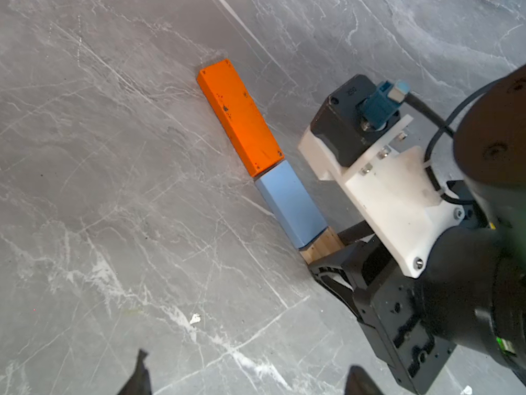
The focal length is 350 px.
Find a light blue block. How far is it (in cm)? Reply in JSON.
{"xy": [302, 222], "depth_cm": 27.4}
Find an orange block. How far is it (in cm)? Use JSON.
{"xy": [254, 141], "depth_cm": 27.8}
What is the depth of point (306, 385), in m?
0.260
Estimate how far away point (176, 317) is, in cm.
24.1
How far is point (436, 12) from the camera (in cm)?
41.6
